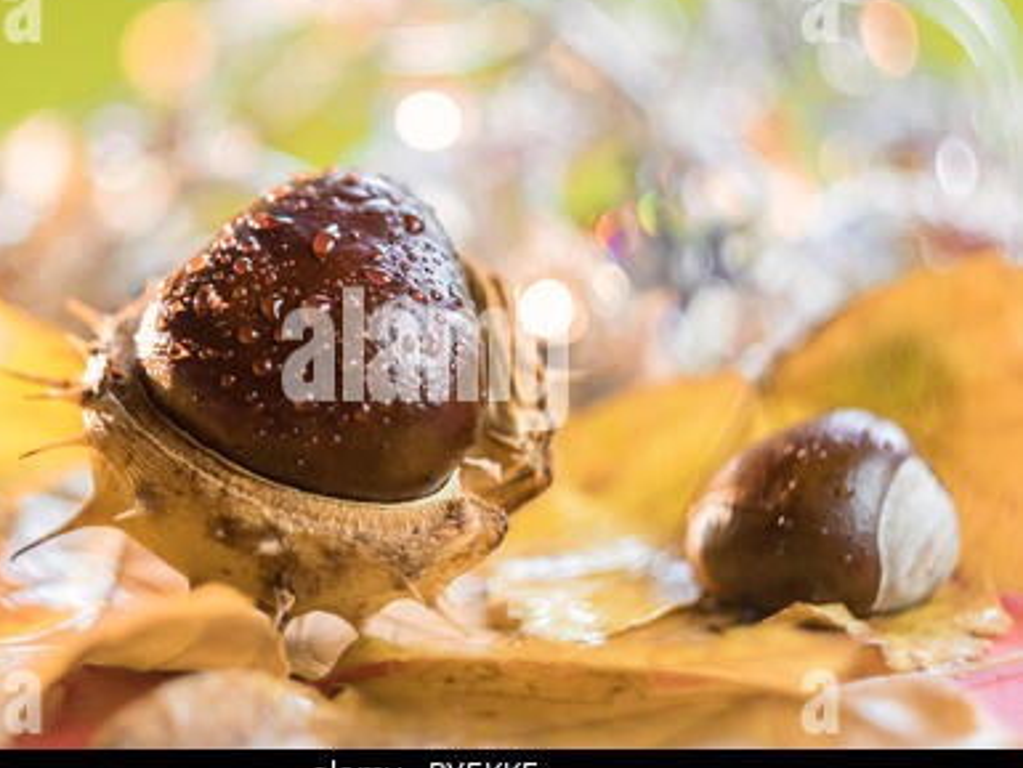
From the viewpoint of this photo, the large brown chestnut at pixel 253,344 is 153 millimetres away.
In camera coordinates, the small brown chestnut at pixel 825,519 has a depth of 170 millimetres.
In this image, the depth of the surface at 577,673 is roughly 151 millimetres.
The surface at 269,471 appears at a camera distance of 153 millimetres.
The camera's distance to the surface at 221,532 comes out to 152 millimetres.
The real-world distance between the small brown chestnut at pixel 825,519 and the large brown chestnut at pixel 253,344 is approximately 61 millimetres.
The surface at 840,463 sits 173 millimetres from the camera.
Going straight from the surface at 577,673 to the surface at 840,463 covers 41 millimetres.
